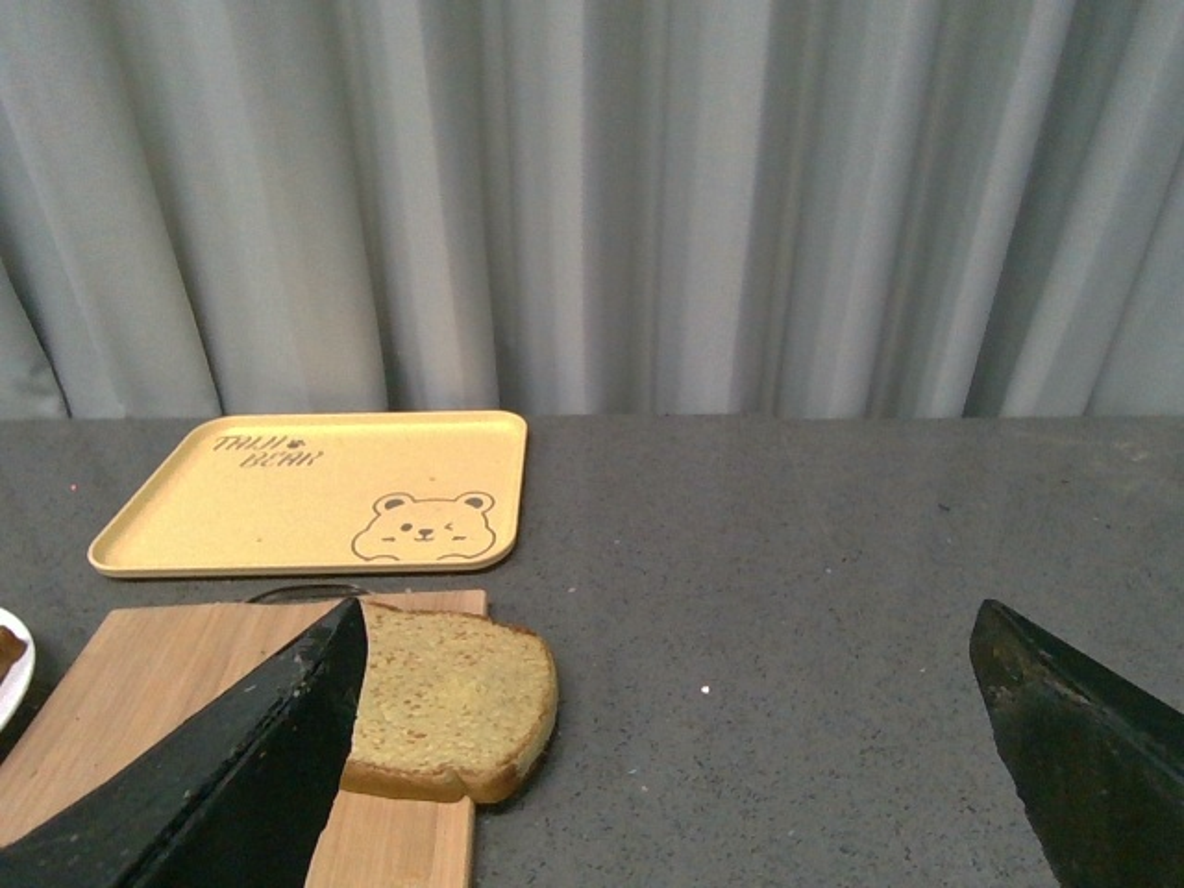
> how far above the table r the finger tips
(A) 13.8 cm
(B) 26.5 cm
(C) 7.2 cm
(B)
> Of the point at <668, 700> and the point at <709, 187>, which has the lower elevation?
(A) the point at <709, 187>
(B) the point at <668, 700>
(B)
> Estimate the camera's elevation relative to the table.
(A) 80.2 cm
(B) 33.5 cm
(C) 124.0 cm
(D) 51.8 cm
(B)
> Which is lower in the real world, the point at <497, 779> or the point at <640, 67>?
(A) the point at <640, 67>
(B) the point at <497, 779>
(B)
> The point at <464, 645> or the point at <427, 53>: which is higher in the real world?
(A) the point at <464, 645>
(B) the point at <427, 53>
(B)
